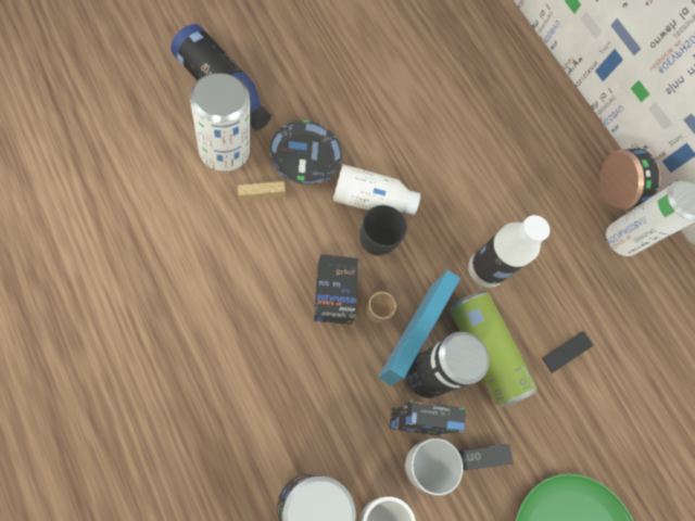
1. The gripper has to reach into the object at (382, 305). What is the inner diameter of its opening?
0.03 m
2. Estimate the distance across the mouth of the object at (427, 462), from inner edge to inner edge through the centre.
0.05 m
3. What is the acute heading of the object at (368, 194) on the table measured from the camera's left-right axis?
12°
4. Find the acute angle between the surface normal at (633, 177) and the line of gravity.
88°
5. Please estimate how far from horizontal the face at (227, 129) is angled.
90°
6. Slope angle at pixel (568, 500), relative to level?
0°
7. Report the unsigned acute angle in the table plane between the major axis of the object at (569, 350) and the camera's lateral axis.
31°
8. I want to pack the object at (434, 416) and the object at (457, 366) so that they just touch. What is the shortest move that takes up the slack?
0.02 m
